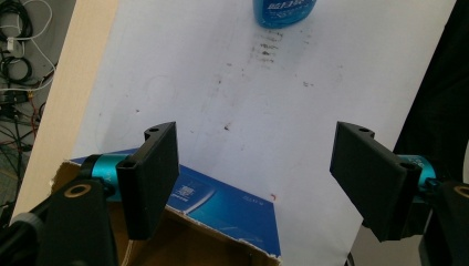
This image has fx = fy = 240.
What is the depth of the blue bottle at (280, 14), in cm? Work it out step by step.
True size ≈ 8.1 cm
Opposite edges: (254, 14), (309, 14)
Apparent size = 309 - 254 = 55 px
Depth = focal length · true size / apparent size = 240 · 8.1 / 55 = 35.3 cm
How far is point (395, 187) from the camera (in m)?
0.073
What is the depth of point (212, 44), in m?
0.390
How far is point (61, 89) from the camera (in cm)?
43.9
